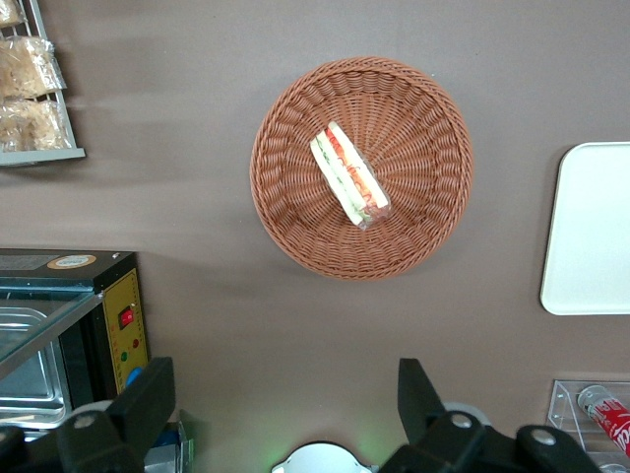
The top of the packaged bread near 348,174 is 12.8 cm above the table.
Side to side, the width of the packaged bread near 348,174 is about 5.4 cm.
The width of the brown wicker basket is 28.9 cm.
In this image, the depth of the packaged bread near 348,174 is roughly 46.5 cm.
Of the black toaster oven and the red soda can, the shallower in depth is the black toaster oven.
